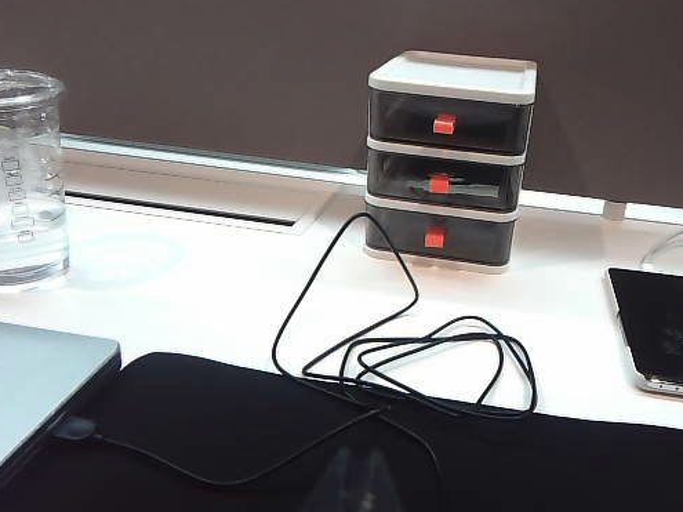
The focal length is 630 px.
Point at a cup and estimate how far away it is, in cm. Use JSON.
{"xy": [18, 204], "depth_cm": 43.9}
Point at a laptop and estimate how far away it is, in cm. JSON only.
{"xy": [33, 374], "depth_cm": 34.7}
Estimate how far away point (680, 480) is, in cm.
32.6
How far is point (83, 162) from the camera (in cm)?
72.5
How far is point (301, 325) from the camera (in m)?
0.447
